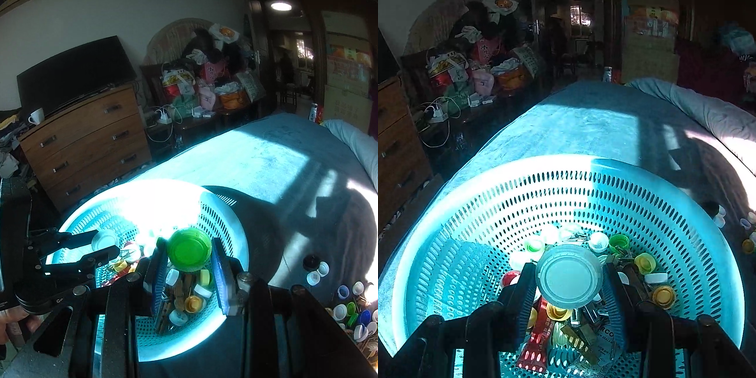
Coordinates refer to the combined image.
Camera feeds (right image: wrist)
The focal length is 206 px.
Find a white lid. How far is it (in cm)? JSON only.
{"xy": [569, 276], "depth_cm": 11.8}
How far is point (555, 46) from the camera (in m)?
2.762
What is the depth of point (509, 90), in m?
1.276
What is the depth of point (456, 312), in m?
0.200
